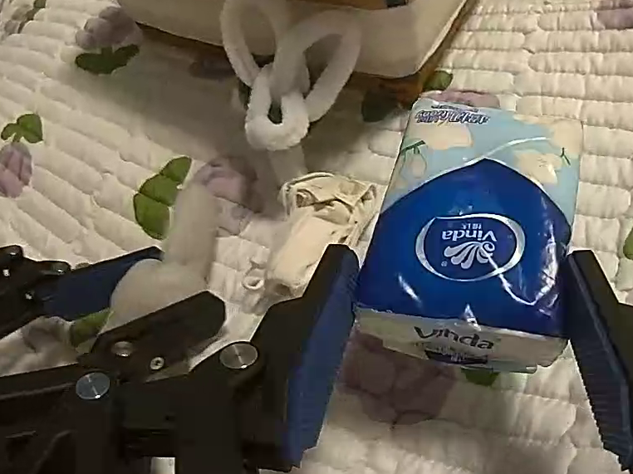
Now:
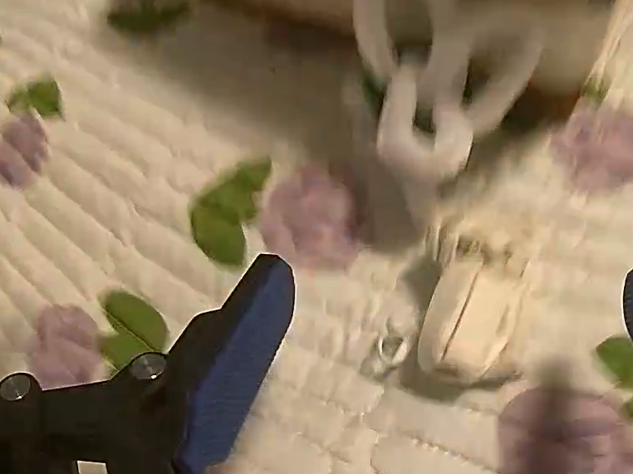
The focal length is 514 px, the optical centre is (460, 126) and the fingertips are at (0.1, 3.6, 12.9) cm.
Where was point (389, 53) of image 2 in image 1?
[251, 64]
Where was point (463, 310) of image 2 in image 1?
[291, 242]
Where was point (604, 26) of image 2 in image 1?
[410, 23]
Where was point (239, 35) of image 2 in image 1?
[171, 62]
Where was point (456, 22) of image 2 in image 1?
[290, 34]
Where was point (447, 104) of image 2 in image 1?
[289, 95]
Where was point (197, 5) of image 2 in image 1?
[142, 42]
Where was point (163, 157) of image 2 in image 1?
[115, 161]
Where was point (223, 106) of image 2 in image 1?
[158, 119]
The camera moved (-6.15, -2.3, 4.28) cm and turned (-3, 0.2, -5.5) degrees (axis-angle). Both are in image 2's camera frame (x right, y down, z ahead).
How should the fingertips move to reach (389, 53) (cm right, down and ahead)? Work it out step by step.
Same point in image 1: (251, 64)
Lens distortion: too large to triangulate
Estimated depth: about 15.3 cm
Right of the camera = (x - centre x) * depth / focal length = (389 - 460) * 15.3 / 514 = -2.1 cm
Down from the camera = (y - centre y) * depth / focal length = (53 - 126) * 15.3 / 514 = -2.2 cm
Offset = (right, down, depth) - fingertips = (-2.1, -2.2, 15.3) - (0.1, 3.6, 12.9) = (-2.2, -5.8, 2.4) cm
Would the fingertips close on that exact spot? no
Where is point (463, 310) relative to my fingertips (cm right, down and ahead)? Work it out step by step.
Same point in image 1: (291, 242)
Lens distortion: small
With the camera's turn undone = (291, 242) rotated by (3, -0.2, 5.5) degrees = (282, 198)
Disparity in x = 282 - 463 = -181 px
Pixels from centre = 282 - 460 = -178 px
Depth = (focal length * move right - pixels from centre * move ahead) / disparity = (514 * (-6.15) - (-178) * 4.28) / (-181) = (-3161.1 - (-761.84)) / (-181) = -2399.26 / (-181) = 13.3 cm
Right of the camera: about 0.1 cm
Down from the camera: about 5.0 cm
Offset = (right, down, depth) - fingertips = (0.1, 5.0, 13.3) - (0.1, 3.6, 12.9) = (0.0, 1.4, 0.4) cm
Would the fingertips close on that exact spot? maybe
